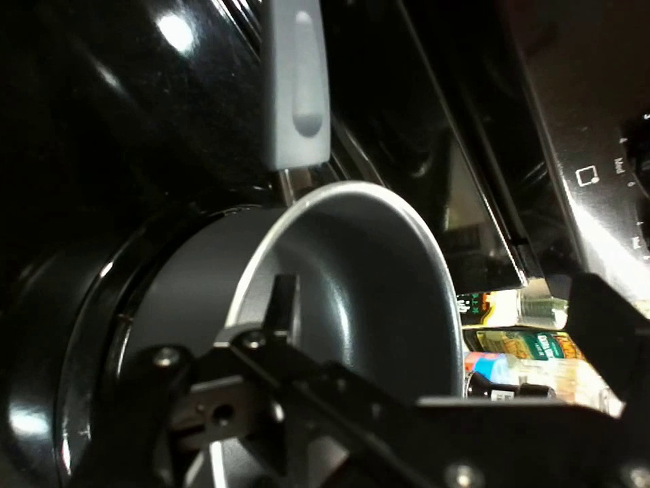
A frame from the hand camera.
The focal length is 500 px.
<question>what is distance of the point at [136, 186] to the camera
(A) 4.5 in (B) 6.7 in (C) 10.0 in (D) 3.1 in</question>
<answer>C</answer>
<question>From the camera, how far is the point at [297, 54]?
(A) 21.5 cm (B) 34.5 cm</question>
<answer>A</answer>
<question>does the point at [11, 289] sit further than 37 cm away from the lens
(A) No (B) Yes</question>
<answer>A</answer>
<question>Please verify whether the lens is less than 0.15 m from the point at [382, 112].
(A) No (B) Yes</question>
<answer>A</answer>
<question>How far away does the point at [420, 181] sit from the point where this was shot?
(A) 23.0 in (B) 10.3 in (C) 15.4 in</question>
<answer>C</answer>
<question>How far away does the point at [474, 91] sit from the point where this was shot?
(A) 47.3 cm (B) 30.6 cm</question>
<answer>B</answer>
